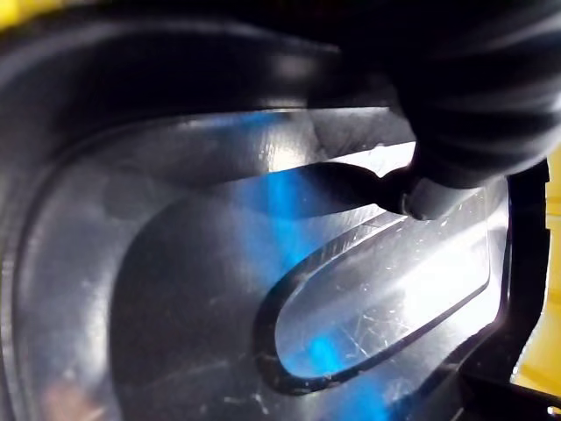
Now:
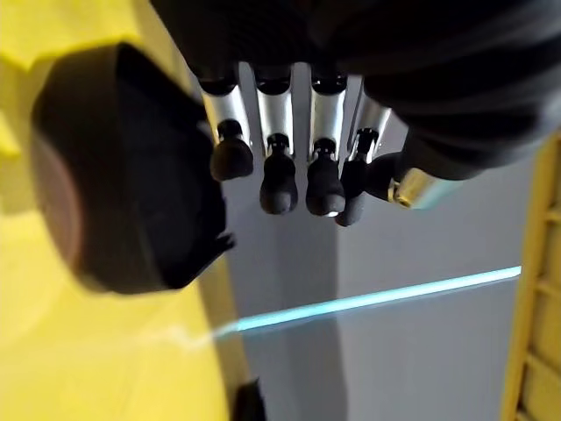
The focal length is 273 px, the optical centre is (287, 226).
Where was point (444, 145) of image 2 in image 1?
on the gripper
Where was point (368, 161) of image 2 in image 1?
moved
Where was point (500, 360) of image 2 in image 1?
hidden
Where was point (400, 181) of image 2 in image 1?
on the gripper
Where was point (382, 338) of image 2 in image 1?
hidden
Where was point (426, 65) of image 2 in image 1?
on the gripper
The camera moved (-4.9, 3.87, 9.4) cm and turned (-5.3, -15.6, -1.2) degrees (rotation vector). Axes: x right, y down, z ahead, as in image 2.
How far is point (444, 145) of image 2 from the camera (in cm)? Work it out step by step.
Same point in image 1: it moves with the camera, so can't triangulate
Estimated depth ≈ 7.2 cm
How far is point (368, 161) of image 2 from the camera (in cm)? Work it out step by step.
Same point in image 1: it moved, so can't triangulate
Estimated depth ≈ 15.3 cm
